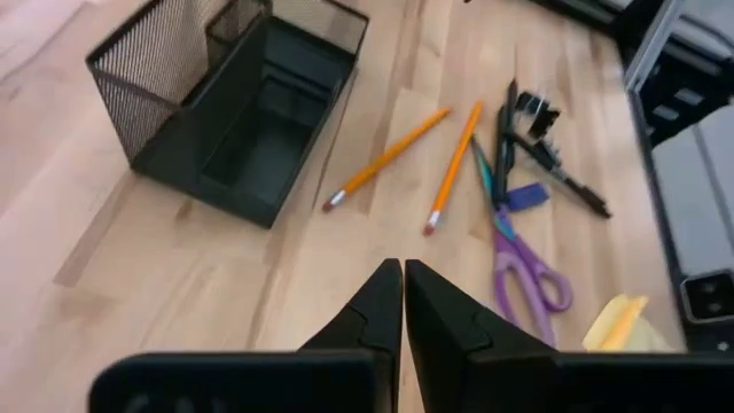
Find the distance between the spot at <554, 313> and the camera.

Somewhere near 31 cm.

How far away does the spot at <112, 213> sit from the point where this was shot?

Roughly 24 cm from the viewpoint.

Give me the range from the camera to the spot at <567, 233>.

It's about 36 cm away.

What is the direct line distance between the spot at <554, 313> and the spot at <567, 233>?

Just about 9 cm.

